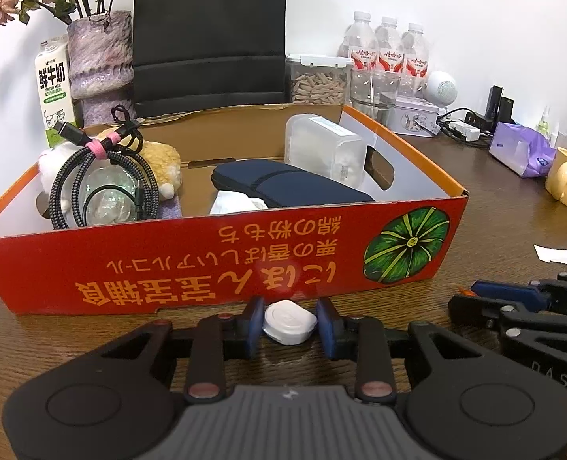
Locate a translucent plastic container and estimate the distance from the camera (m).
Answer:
(325, 149), 0.255 m

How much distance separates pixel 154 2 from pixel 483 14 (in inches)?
28.67

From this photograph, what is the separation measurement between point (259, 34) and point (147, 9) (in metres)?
0.20

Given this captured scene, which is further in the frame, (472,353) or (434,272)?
(434,272)

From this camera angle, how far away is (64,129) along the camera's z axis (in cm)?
16.9

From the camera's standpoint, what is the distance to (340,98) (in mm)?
478

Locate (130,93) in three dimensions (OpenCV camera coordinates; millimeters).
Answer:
(-283, -250, 448)

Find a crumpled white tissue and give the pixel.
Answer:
[234, 204]

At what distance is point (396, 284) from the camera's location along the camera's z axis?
189 mm

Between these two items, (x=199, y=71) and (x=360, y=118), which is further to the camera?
(x=199, y=71)

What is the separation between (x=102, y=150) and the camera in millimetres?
186

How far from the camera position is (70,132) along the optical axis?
0.569 ft

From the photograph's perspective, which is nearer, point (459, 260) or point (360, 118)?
point (459, 260)

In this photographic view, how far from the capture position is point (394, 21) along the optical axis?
45.4cm

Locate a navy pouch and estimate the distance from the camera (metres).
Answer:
(294, 189), 0.197 metres

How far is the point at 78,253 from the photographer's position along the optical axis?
0.13 m

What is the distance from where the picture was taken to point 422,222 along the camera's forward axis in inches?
6.12

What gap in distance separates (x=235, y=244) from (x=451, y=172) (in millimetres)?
355

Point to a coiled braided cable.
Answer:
(96, 181)

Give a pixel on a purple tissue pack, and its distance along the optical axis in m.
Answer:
(523,153), 0.373 m

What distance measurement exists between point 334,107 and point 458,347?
12.50 inches

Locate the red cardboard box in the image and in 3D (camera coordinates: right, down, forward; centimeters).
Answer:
(215, 268), at (-3.5, 1.9, 14.8)

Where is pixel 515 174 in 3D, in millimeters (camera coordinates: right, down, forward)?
(408, -100, 395)
